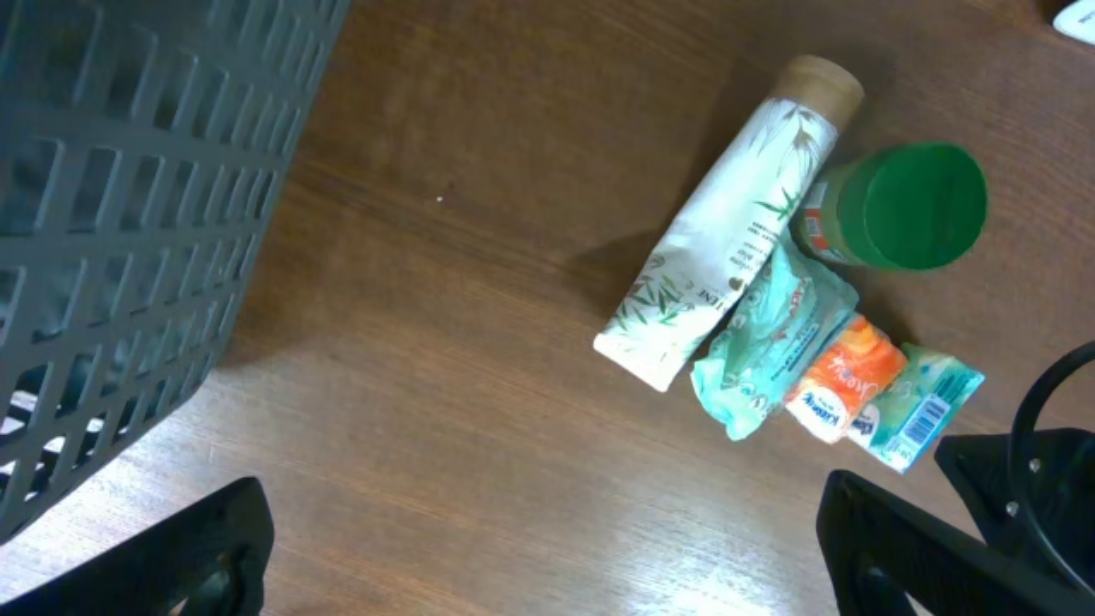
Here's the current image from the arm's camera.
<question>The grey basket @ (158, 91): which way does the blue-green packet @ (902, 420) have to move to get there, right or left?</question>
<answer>left</answer>
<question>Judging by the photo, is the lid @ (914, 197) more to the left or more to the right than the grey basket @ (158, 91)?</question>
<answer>right</answer>
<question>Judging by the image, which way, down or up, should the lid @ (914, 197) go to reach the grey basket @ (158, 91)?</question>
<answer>up</answer>
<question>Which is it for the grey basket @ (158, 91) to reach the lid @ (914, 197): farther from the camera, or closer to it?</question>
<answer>farther</answer>
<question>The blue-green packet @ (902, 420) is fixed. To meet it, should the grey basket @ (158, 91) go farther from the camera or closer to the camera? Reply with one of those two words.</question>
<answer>farther</answer>
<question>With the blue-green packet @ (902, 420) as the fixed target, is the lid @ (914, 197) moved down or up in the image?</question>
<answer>down</answer>
